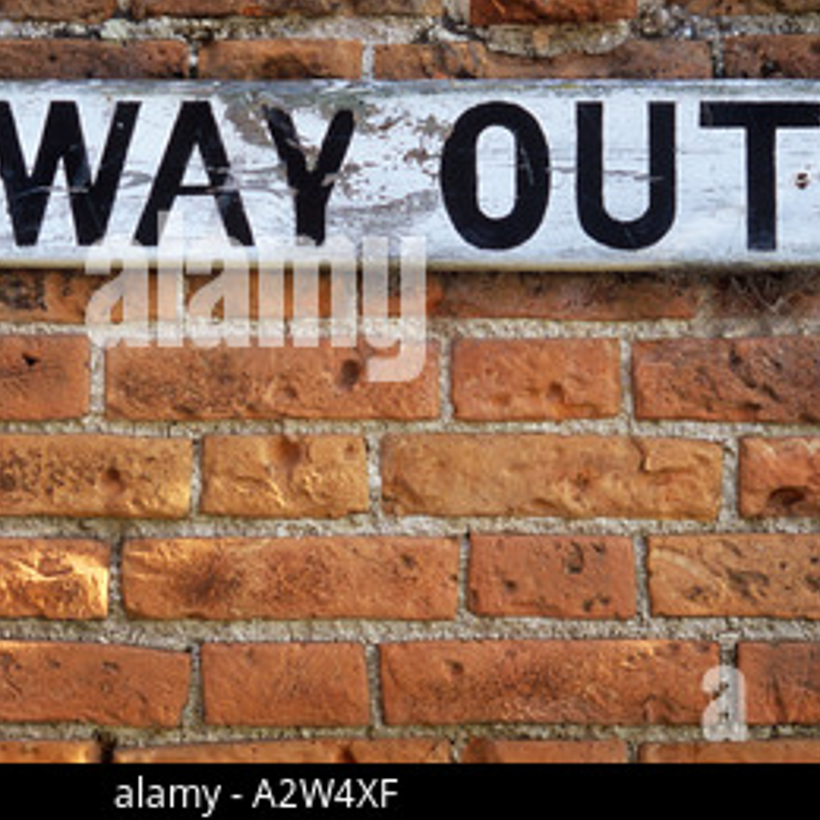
**Give me the longest visible dimension of the orange brick at pixel (266, 383). In meters, please.**
0.2 meters

**what length is the black letter u at pixel (597, 178)
In meters, please.**
0.1 meters

**Do you know how wide the black letter w at pixel (74, 168) is (meters)?**
0.1 meters

**What's the spatial distance between the black letter w at pixel (74, 168) and the orange brick at pixel (266, 383) (meters)?**
0.2 meters

**Planning a pinch grasp: is the black letter u at pixel (597, 178) narrower than the 0.2 meters finger gap?**
yes

